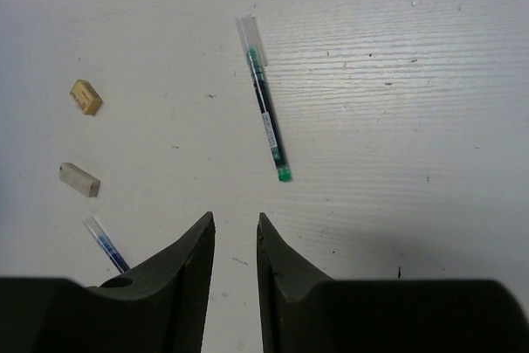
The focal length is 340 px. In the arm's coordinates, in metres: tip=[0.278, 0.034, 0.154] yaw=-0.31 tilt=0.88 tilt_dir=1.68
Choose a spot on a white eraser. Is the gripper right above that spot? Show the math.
White eraser: at (79, 178)
Going straight down, the gripper lands at: (320, 186)
Gap right in the picture ~ -0.273 m
Gap up in the picture ~ -0.006 m (measured in the arm's xy plane; from this camera angle, the point appears above the landing spot)
Picture right, in the arm's axes = (cos(yaw), sin(yaw)) = (cos(-0.31), sin(-0.31)) = (0.952, -0.305)
Picture up, in the arm's axes = (-sin(yaw), cos(yaw)) = (0.305, 0.952)
Move = gap right * picture right + gap up * picture up = -0.273 * (0.952, -0.305) + (-0.006) * (0.305, 0.952) = (-0.262, 0.078) m
Goal = tip + move = (0.278, 0.034) + (-0.262, 0.078) = (0.016, 0.112) m
Distance to move = sqrt((-0.262)**2 + 0.078**2) = 0.273 m
Lined up (within 0.02 m)? 0.273 >= 0.02, so no
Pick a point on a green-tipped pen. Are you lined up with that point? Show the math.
Green-tipped pen: at (264, 111)
Going straight down, the gripper lands at: (320, 186)
Gap right in the picture ~ -0.046 m
Gap up in the picture ~ 0.061 m
Picture right, in the arm's axes = (cos(yaw), sin(yaw)) = (cos(-0.31), sin(-0.31)) = (0.952, -0.305)
Picture up, in the arm's axes = (-sin(yaw), cos(yaw)) = (0.305, 0.952)
Move = gap right * picture right + gap up * picture up = -0.046 * (0.952, -0.305) + 0.061 * (0.305, 0.952) = (-0.025, 0.072) m
Goal = tip + move = (0.278, 0.034) + (-0.025, 0.072) = (0.253, 0.106) m
Distance to move = sqrt((-0.025)**2 + 0.072**2) = 0.076 m
Lined up (within 0.02 m)? 0.076 >= 0.02, so no
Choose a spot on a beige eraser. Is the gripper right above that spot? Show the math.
Beige eraser: at (85, 96)
Going straight down, the gripper lands at: (320, 186)
Gap right in the picture ~ -0.253 m
Gap up in the picture ~ 0.084 m
Picture right, in the arm's axes = (cos(yaw), sin(yaw)) = (cos(-0.31), sin(-0.31)) = (0.952, -0.305)
Picture up, in the arm's axes = (-sin(yaw), cos(yaw)) = (0.305, 0.952)
Move = gap right * picture right + gap up * picture up = -0.253 * (0.952, -0.305) + 0.084 * (0.305, 0.952) = (-0.215, 0.157) m
Goal = tip + move = (0.278, 0.034) + (-0.215, 0.157) = (0.063, 0.191) m
Distance to move = sqrt((-0.215)**2 + 0.157**2) = 0.266 m
Lined up (within 0.02 m)? 0.266 >= 0.02, so no
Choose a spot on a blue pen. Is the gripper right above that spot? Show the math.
Blue pen: at (106, 244)
Going straight down, the gripper lands at: (320, 186)
Gap right in the picture ~ -0.245 m
Gap up in the picture ~ -0.081 m
Picture right, in the arm's axes = (cos(yaw), sin(yaw)) = (cos(-0.31), sin(-0.31)) = (0.952, -0.305)
Picture up, in the arm's axes = (-sin(yaw), cos(yaw)) = (0.305, 0.952)
Move = gap right * picture right + gap up * picture up = -0.245 * (0.952, -0.305) + (-0.081) * (0.305, 0.952) = (-0.258, -0.002) m
Goal = tip + move = (0.278, 0.034) + (-0.258, -0.002) = (0.020, 0.032) m
Distance to move = sqrt((-0.258)**2 + (-0.002)**2) = 0.258 m
Lined up (within 0.02 m)? 0.258 >= 0.02, so no
